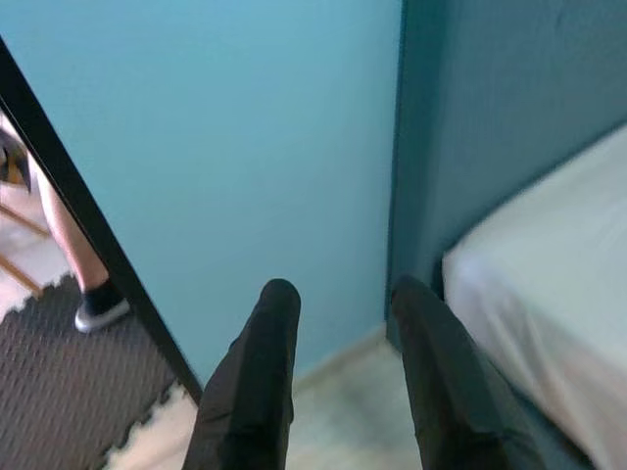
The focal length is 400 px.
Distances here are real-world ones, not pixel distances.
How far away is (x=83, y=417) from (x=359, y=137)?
84.4 cm

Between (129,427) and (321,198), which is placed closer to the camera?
(321,198)

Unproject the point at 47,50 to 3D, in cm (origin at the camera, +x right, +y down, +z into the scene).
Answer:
(-24.4, -16.6, 36.3)

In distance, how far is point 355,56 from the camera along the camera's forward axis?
0.523 meters

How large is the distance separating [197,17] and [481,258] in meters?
0.481

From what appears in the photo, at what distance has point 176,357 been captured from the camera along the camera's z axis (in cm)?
66.9

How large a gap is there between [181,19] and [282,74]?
13.0 cm

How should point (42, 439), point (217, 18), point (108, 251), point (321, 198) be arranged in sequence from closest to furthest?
point (217, 18), point (108, 251), point (321, 198), point (42, 439)

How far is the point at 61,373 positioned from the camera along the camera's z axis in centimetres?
96.3

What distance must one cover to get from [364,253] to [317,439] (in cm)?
39.2

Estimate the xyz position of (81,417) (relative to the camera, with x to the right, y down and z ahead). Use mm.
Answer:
(-519, 406, 882)

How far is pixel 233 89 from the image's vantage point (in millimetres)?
468

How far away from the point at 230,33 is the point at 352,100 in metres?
0.194

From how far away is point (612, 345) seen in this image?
0.465m

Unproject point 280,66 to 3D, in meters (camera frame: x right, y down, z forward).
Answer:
(-0.044, -0.201, 0.481)

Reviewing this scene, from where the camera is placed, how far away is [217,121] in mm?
481

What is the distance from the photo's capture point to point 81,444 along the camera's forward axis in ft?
2.767

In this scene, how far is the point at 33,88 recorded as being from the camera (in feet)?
1.232

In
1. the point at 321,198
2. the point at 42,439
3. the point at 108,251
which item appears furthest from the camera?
the point at 42,439

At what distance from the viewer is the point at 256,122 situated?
0.507 metres

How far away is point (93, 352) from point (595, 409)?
103.1 cm

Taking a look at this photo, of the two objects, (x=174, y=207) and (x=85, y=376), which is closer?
(x=174, y=207)

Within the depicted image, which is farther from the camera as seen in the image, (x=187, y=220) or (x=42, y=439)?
(x=42, y=439)
